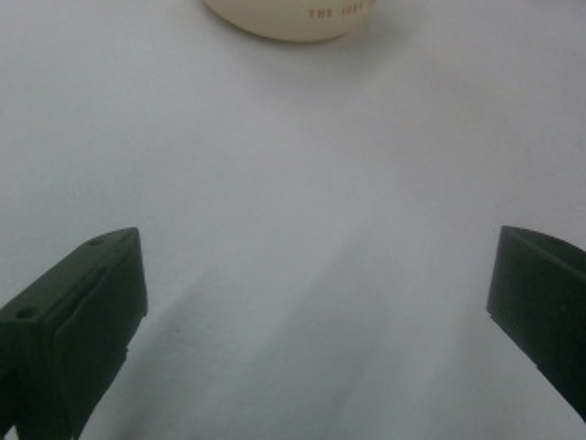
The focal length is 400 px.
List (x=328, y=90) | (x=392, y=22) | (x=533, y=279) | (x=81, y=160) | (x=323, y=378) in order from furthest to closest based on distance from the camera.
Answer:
(x=392, y=22) → (x=328, y=90) → (x=81, y=160) → (x=323, y=378) → (x=533, y=279)

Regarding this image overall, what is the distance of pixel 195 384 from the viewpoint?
110 millimetres

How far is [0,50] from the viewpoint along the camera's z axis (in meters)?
0.167

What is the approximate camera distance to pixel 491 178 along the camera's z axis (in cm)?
17.7

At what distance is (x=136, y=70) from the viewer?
0.174m

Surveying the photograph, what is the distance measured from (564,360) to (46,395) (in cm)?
8.8

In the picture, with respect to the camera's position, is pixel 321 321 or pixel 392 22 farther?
pixel 392 22

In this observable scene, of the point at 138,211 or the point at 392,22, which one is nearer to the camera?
the point at 138,211

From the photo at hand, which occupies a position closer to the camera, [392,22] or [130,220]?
[130,220]

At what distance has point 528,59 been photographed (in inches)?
9.46

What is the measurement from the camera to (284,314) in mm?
126

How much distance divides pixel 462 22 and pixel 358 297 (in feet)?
0.680

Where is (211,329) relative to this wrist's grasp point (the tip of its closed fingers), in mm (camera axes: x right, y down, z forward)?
(-30, 25, 5)

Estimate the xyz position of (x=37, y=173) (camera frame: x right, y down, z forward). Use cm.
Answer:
(-9.1, -1.7, 13.7)

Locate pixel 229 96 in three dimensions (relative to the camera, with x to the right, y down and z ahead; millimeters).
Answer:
(-28, -55, 176)

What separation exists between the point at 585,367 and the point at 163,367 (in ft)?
0.319

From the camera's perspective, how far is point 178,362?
112 millimetres

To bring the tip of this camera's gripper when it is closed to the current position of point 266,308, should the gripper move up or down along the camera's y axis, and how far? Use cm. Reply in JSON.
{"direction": "down", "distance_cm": 2.1}

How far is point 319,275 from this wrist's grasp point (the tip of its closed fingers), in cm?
2.5

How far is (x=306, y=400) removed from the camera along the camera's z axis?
0.370ft

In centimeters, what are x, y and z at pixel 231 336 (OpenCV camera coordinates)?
(-1.8, 3.5, 11.9)

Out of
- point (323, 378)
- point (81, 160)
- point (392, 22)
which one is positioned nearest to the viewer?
point (323, 378)

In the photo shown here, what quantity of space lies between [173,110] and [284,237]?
0.244 ft

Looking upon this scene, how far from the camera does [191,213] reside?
0.139 m

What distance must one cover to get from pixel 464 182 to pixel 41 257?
0.535ft

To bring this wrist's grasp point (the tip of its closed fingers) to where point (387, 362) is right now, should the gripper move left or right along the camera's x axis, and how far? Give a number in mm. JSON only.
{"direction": "right", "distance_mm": 24}
